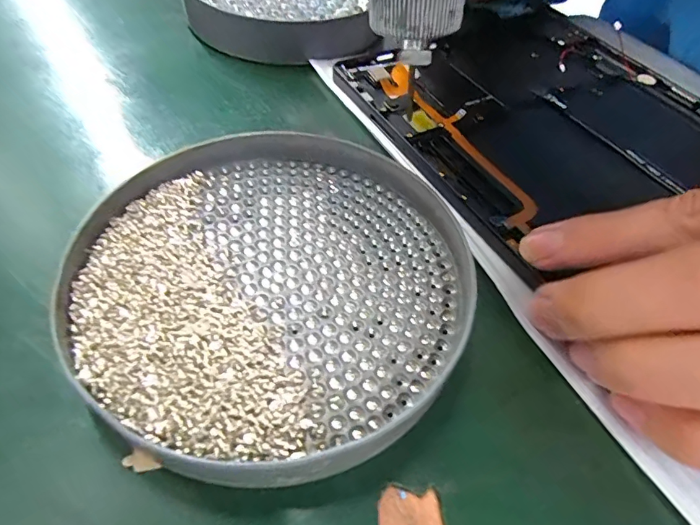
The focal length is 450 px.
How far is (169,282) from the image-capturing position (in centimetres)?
13.3

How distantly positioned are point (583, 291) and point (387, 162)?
0.259 feet

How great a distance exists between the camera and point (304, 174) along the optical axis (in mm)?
171

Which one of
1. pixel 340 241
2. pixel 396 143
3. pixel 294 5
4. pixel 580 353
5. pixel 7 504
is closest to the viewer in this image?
pixel 7 504

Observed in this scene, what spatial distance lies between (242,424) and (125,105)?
0.536ft

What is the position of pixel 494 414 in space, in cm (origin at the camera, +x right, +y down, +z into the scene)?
(4.0, 4.3, 12.6)

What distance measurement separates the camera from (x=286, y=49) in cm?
22.5

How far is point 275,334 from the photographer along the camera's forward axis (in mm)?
127

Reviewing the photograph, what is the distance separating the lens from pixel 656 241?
128 millimetres

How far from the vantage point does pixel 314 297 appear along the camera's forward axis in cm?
13.6

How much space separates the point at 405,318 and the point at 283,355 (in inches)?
1.45

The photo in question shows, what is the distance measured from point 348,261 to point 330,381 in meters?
0.041

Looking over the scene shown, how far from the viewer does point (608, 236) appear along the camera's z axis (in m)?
0.135

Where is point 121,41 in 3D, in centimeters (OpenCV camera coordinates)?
(-11.8, -11.3, 23.6)

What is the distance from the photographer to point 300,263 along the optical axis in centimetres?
14.4

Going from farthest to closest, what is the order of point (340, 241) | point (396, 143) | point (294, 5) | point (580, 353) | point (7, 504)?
1. point (294, 5)
2. point (396, 143)
3. point (340, 241)
4. point (580, 353)
5. point (7, 504)

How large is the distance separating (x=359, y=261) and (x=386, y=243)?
0.50 inches

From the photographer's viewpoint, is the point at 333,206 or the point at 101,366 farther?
the point at 333,206

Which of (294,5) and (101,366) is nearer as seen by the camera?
(101,366)

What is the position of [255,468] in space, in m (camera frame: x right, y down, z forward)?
(-0.022, 0.047, 0.104)

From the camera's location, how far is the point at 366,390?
119 millimetres

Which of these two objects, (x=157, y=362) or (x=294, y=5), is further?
(x=294, y=5)
